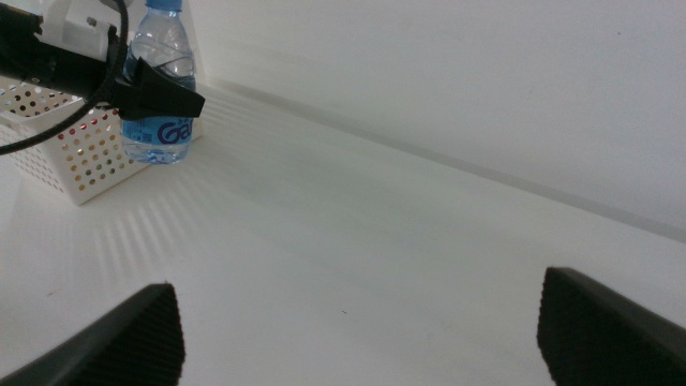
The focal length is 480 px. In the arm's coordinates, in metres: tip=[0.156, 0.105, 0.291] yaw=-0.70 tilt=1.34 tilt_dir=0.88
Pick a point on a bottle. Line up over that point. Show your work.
Bottle: at (155, 137)
Spot straight below the gripper: below the image
Error right in the image ≈ -0.181 m
Error up in the image ≈ 0.316 m
Image right, in the arm's axes = (cos(yaw), sin(yaw)) = (cos(-0.70), sin(-0.70)) = (0.765, -0.644)
Image up, in the arm's axes = (-sin(yaw), cos(yaw)) = (0.644, 0.765)
Move = error right * image right + error up * image up = -0.181 * (0.765, -0.644) + 0.316 * (0.644, 0.765) = (0.065, 0.358) m
New position = tip + move = (0.156, 0.105) + (0.065, 0.358) = (0.221, 0.463) m
Length of the move = sqrt(0.065^2 + 0.358^2) = 0.364 m
Lined up before the move (within 0.02 m)? 0.364 >= 0.02, so no
